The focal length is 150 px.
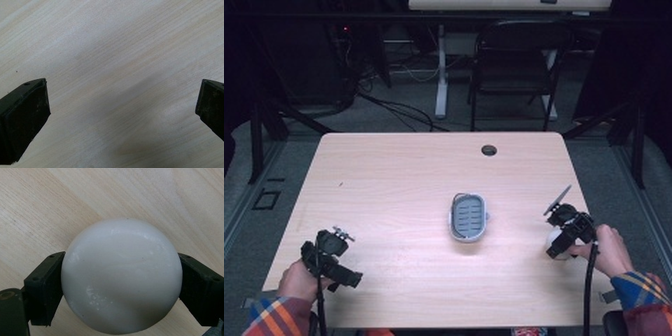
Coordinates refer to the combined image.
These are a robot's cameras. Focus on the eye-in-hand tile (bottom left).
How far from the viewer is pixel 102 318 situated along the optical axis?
78 millimetres

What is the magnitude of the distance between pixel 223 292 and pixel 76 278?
66 mm

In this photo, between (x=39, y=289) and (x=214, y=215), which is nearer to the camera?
(x=39, y=289)

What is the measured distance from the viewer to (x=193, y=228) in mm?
132

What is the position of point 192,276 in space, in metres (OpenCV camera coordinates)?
(0.040, 0.012, 0.078)

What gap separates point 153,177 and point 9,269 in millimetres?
140

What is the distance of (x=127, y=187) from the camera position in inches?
4.72

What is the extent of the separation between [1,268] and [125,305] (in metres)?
0.11

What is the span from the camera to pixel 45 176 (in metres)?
0.11

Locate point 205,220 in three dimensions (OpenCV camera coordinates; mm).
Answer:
(78, -26, 131)

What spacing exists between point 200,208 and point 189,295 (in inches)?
3.20

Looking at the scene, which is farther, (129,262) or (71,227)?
(71,227)

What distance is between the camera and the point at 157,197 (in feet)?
0.41

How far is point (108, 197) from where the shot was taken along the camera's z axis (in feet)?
0.40

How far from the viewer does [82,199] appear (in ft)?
0.39

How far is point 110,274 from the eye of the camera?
0.239 ft

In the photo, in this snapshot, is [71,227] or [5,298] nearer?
[5,298]

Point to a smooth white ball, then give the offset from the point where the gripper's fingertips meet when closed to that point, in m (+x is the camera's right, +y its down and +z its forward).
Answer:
(121, 276), offset (0.001, 0.005, -0.040)
